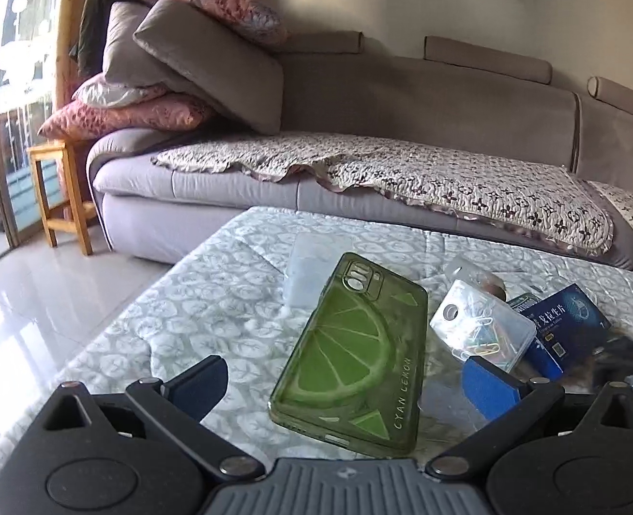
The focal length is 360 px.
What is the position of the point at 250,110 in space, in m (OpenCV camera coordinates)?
(-0.197, -0.430, 0.989)

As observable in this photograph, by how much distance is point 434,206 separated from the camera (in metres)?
0.61

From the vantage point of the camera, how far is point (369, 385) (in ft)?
0.49

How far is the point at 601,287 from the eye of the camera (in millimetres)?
257

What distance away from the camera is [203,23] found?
0.81 meters

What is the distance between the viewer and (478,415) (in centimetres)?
14.9

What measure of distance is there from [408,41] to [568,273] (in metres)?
1.10

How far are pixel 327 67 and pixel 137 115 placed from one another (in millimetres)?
637

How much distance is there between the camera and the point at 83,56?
832 mm

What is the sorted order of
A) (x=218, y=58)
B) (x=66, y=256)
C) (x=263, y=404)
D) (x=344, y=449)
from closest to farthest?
(x=344, y=449), (x=263, y=404), (x=218, y=58), (x=66, y=256)

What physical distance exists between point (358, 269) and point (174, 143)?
2.849 feet

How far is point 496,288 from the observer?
249 millimetres

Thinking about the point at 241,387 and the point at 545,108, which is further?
the point at 545,108

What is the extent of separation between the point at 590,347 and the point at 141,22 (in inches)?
44.28

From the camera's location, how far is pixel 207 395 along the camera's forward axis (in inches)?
4.36

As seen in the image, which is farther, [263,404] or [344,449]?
[263,404]

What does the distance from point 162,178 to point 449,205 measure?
0.61 m

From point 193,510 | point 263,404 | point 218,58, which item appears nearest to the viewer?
point 193,510

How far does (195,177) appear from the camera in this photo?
2.419 ft

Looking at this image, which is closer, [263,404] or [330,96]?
[263,404]

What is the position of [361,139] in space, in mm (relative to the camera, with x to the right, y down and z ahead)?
(129, -348, 1025)

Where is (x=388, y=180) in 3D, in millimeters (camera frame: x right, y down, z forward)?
(129, -141, 642)

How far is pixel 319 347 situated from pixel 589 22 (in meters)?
1.47
